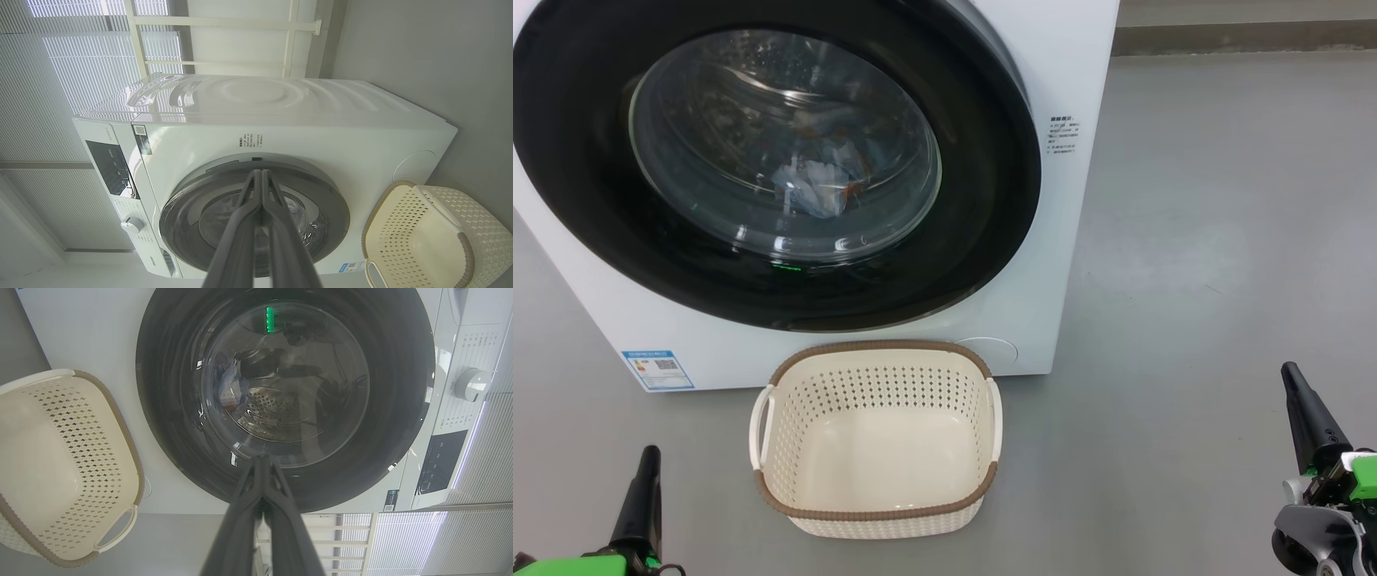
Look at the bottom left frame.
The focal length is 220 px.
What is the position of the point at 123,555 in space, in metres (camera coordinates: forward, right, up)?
(0.615, -0.371, -0.347)

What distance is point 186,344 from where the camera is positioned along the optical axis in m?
0.362

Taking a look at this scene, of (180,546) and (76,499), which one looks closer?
(76,499)

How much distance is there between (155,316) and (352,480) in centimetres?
43.9

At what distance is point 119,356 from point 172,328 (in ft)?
0.452

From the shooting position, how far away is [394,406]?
13.83 inches

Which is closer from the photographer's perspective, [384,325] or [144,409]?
[384,325]

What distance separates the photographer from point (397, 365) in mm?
328

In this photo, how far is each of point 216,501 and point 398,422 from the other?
1.401 ft

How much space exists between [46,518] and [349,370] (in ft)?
2.087

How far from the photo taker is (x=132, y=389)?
439mm

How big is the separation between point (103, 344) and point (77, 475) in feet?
0.988

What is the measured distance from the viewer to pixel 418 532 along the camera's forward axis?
2.479ft

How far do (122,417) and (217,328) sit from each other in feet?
0.900

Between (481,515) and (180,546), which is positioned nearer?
(481,515)

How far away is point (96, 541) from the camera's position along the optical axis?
1.298 feet

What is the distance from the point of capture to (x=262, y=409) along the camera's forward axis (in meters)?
0.439

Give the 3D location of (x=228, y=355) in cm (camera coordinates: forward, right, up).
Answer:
(39.7, -4.9, 13.5)

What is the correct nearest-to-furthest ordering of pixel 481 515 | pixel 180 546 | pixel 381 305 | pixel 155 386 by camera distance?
pixel 381 305 < pixel 155 386 < pixel 481 515 < pixel 180 546

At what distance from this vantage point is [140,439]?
0.490m

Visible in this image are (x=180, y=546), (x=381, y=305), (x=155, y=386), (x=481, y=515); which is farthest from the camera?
(x=180, y=546)

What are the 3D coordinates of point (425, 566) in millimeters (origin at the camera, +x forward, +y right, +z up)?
(830, 701, -563)

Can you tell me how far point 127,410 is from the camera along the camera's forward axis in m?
0.461
